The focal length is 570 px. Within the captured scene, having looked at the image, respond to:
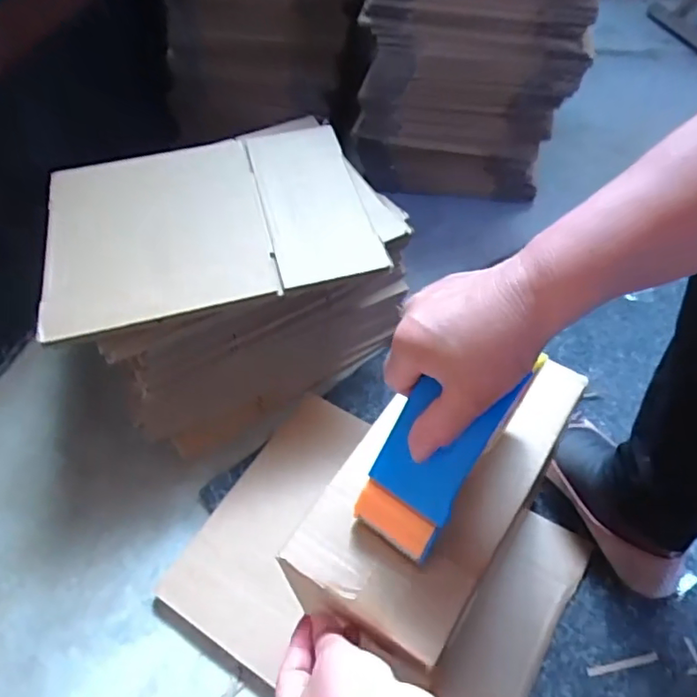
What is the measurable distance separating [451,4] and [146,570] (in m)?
0.839

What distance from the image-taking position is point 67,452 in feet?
2.419

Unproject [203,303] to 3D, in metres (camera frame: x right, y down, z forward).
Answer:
(-0.156, -0.049, 0.614)

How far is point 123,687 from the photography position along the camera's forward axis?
1.886 ft

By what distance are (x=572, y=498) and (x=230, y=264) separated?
45.5cm

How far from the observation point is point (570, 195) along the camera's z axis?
104.4 cm

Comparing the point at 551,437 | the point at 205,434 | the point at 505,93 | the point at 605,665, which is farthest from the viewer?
the point at 505,93

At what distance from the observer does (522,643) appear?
570 millimetres

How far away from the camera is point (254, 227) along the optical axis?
684 millimetres

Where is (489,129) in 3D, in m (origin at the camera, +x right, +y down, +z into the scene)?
(0.223, -0.348, 0.905)

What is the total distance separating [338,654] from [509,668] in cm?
27.8

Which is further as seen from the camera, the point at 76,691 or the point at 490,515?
the point at 76,691

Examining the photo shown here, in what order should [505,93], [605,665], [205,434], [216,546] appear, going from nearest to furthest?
[605,665] → [216,546] → [205,434] → [505,93]

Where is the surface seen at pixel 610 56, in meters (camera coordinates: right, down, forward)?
(0.629, -0.698, 1.367)

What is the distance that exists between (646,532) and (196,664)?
46.9 centimetres

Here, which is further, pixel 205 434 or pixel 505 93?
pixel 505 93

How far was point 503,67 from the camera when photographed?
819 millimetres

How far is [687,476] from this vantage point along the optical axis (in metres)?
0.512

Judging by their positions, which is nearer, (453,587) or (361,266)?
(453,587)

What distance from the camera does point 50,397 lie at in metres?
0.772

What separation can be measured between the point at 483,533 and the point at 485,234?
67.7cm

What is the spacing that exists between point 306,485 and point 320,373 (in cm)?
17.7

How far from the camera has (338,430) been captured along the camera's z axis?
2.345ft
